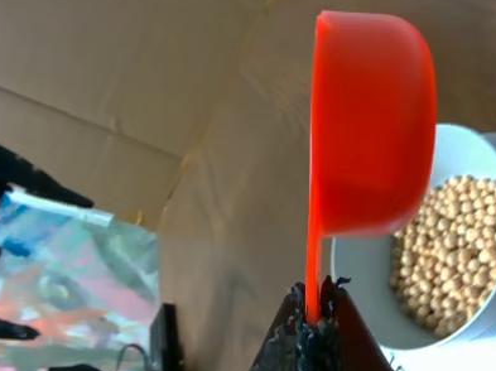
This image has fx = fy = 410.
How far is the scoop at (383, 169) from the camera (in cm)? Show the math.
Actual span ≈ 2.8 cm
Edges: (310, 167), (429, 171)
Span in pixels = √((429 − 310)² + (171 − 167)²) = 119 px
Depth = focal length × actual span / span in pixels = 410 × 2.8 / 119 = 9.6 cm
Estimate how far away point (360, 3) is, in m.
0.539
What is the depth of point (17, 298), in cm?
100.3
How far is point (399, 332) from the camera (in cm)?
22.0
